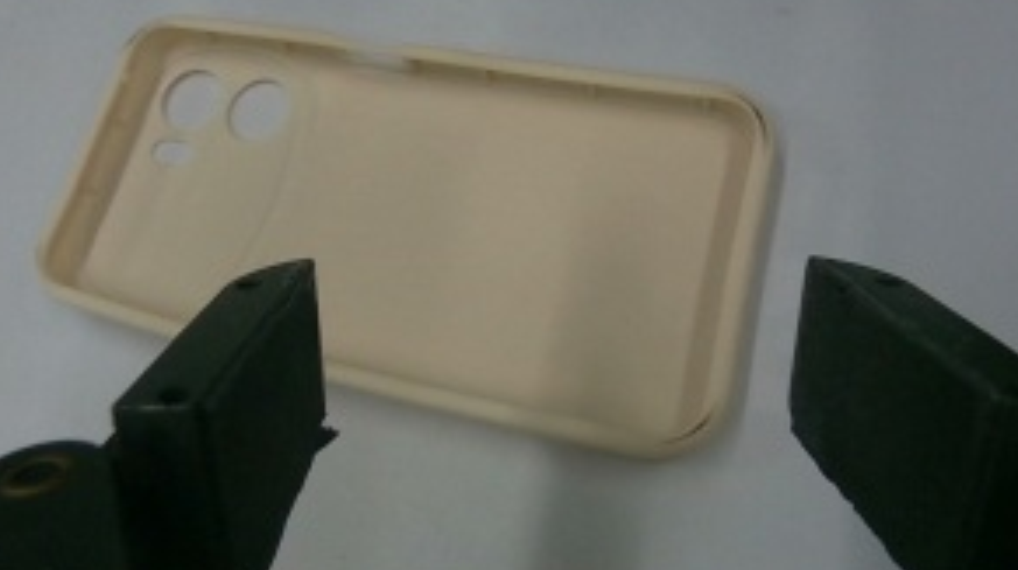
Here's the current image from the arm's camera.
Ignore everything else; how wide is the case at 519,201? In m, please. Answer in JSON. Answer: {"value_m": 0.086}
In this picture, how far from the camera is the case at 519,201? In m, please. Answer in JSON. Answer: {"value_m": 0.181}
